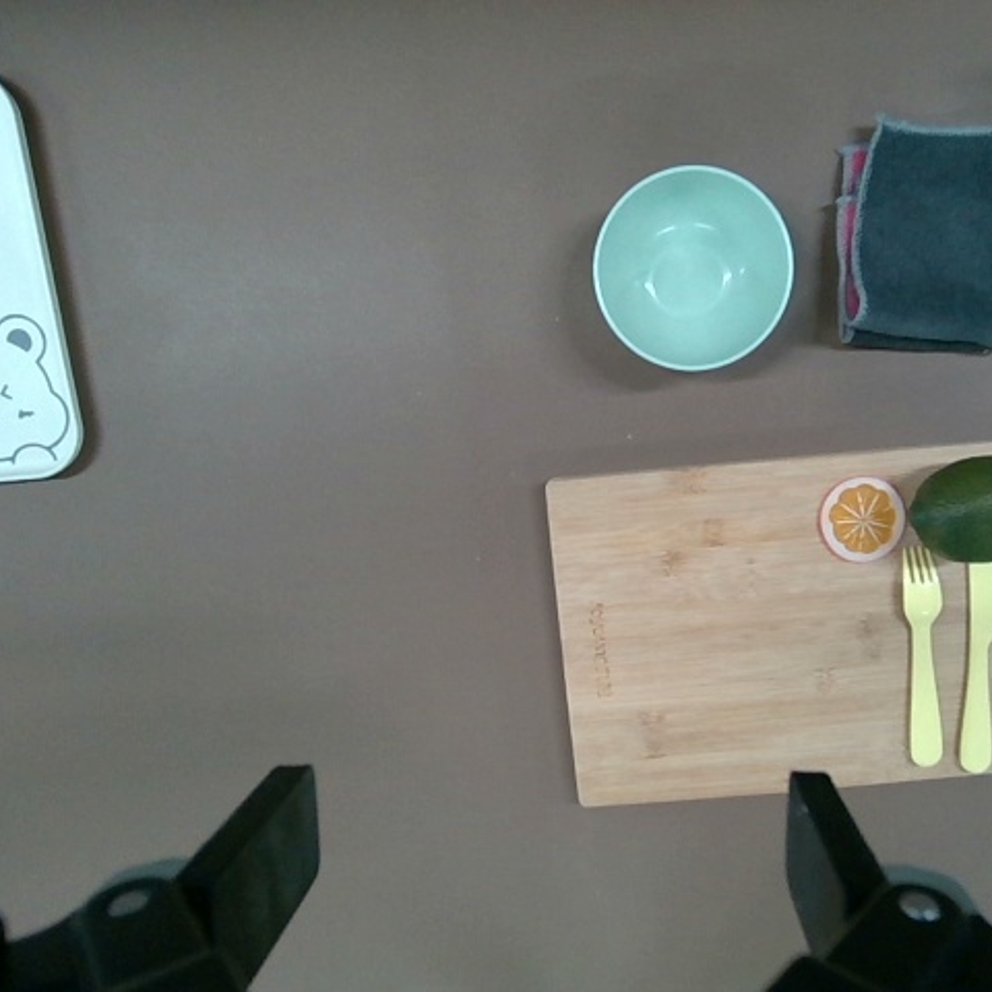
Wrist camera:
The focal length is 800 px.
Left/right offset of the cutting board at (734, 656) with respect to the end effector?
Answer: About 9.9 cm to the right.
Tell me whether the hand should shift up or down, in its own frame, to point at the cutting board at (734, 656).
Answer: Move down.
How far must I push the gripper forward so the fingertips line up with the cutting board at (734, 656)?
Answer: 38.4 cm along the approach axis.
